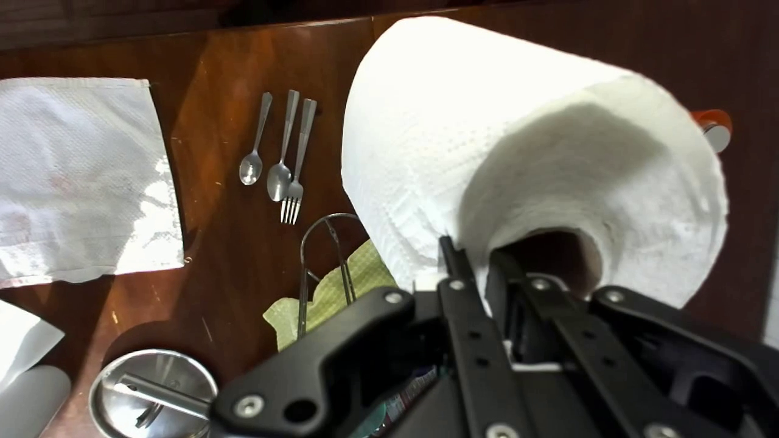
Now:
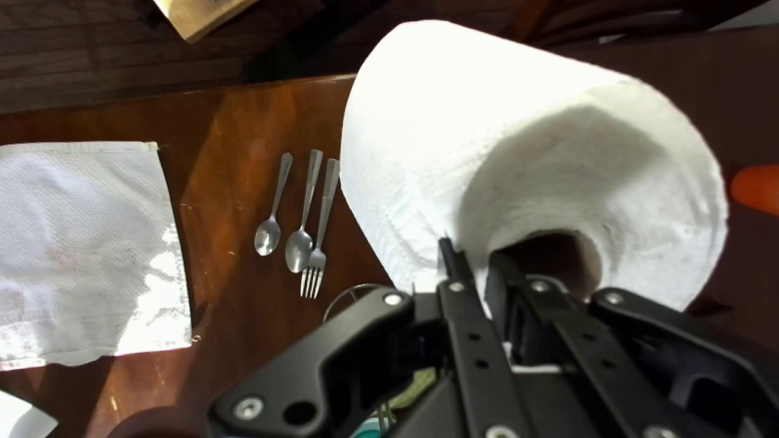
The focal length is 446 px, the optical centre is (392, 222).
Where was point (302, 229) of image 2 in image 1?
[281, 162]
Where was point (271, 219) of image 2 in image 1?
[254, 153]
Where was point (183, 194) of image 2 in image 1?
[173, 128]
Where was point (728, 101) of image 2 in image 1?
[657, 55]
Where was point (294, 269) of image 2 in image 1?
[275, 198]
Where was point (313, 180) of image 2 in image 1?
[291, 118]
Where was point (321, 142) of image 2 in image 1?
[298, 83]
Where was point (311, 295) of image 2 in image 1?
[290, 222]
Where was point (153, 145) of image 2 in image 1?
[145, 82]
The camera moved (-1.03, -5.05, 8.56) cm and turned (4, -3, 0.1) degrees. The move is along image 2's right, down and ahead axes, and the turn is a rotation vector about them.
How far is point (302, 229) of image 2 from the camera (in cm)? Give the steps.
Same point in image 1: (281, 162)
Lens distortion: small
Without the rotation = (281, 162) rotated by (-4, 3, -0.1) degrees = (306, 194)
Disparity in y = 194 - 229 = -35 px
Pixels from centre = 194 - 222 = -28 px
Depth = (focal length * move down - pixels from centre * move ahead) / disparity = (446 * (-5.05) - (-28) * 8.56) / (-35) = (-2252.3 - (-239.68)) / (-35) = -2012.62 / (-35) = 57.5 cm
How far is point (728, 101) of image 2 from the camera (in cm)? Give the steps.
Same point in image 1: (657, 55)
Lens distortion: small
Without the rotation = (657, 55) rotated by (-4, 3, -0.1) degrees = (683, 84)
Disparity in x = 683 - 728 = -45 px
Pixels from centre = 683 - 392 = 291 px
Depth = (focal length * move right - pixels from centre * move ahead) / disparity = (446 * (-1.03) - 291 * 8.56) / (-45) = (-459.38 - 2490.96) / (-45) = -2950.34 / (-45) = 65.6 cm
